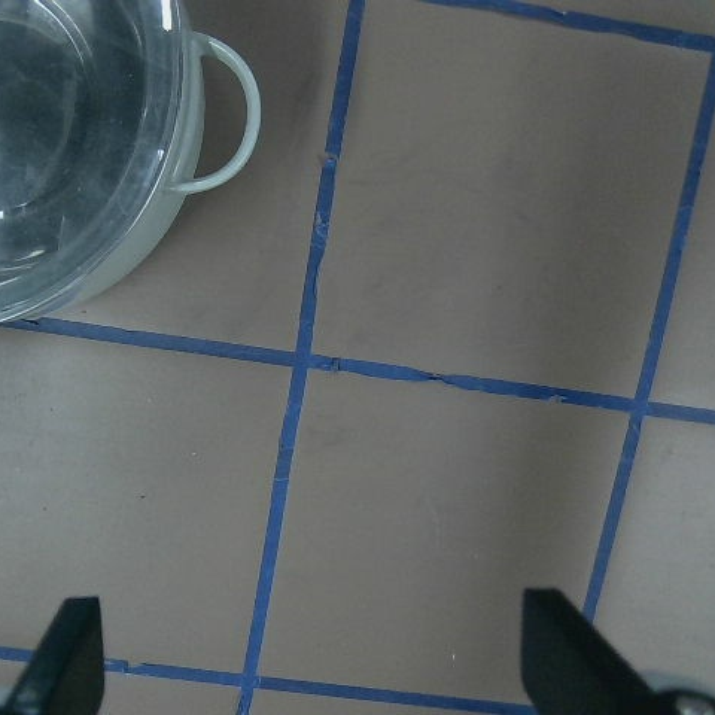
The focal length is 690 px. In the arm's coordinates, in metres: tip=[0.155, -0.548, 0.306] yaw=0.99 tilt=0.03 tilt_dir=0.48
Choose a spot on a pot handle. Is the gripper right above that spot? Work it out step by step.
Pot handle: at (212, 48)
Going straight down, the gripper lands at: (264, 395)
Error right in the picture: about -0.025 m
Error up in the picture: about 0.182 m
Picture right, in the arm's axes = (cos(yaw), sin(yaw)) = (cos(0.99), sin(0.99)) = (0.549, 0.836)
Picture up, in the arm's axes = (-sin(yaw), cos(yaw)) = (-0.836, 0.549)
Move = error right * picture right + error up * picture up = -0.025 * (0.549, 0.836) + 0.182 * (-0.836, 0.549) = (-0.166, 0.079) m
New position = tip + move = (0.155, -0.548) + (-0.166, 0.079) = (-0.011, -0.469) m
Distance to move = sqrt((-0.166)^2 + 0.079^2) = 0.184 m
Lined up (within 0.02 m)? 0.184 >= 0.02, so no
